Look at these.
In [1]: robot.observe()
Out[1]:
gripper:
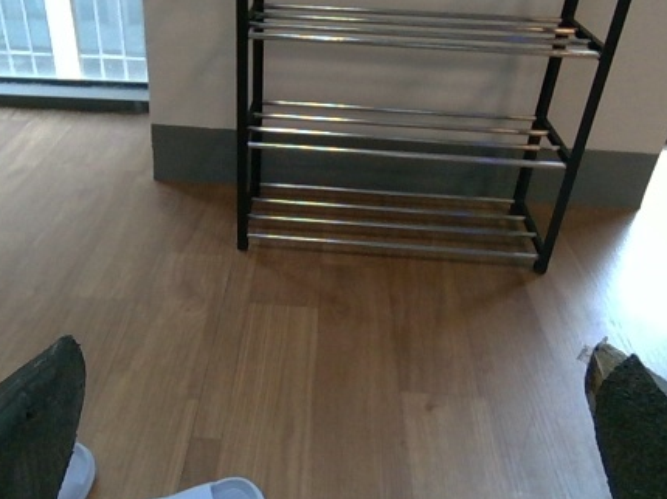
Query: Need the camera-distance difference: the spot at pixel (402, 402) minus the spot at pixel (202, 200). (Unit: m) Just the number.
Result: -0.342
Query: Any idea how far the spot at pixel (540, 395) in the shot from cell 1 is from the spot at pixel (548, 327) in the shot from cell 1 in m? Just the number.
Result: 0.132
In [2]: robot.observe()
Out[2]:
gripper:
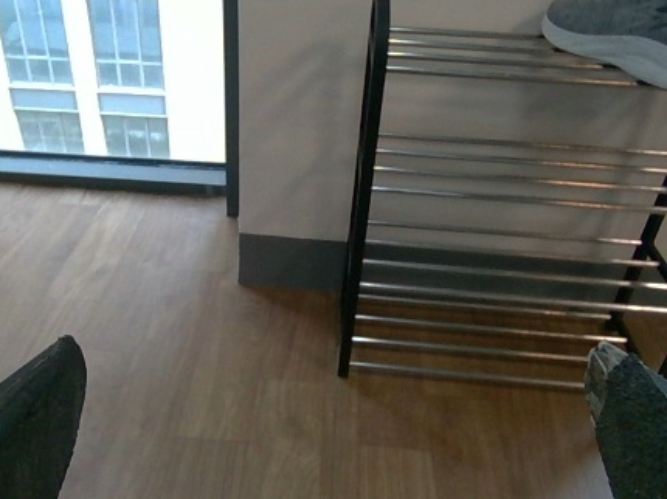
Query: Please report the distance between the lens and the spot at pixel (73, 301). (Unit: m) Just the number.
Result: 0.987
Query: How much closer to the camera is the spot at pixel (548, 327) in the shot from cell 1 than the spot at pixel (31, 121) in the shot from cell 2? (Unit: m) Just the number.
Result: 0.648
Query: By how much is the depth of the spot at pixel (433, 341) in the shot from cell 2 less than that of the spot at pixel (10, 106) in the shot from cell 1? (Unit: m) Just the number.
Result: 0.433
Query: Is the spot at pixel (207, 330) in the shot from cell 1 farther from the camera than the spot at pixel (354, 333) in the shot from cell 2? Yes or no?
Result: No
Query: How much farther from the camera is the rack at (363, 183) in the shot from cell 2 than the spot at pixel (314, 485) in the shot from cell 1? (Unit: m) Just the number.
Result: 0.150
